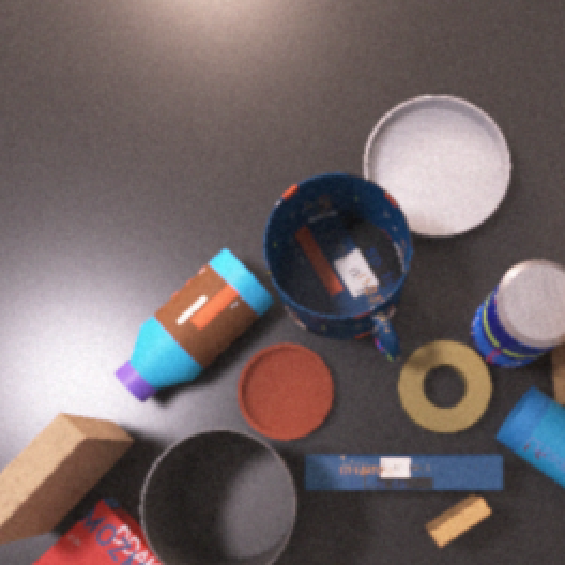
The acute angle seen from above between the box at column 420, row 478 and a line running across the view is 1 degree.
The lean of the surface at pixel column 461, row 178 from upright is 90 degrees.
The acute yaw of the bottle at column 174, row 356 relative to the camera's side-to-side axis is 43 degrees.
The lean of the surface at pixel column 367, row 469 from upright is 90 degrees.
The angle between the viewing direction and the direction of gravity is 12 degrees.
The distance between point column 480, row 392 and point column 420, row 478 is 3in.
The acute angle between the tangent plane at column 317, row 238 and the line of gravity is 90 degrees.
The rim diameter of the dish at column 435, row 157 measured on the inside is 4in.
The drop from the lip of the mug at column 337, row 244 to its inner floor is 4in.
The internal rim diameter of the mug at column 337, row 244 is 4in.
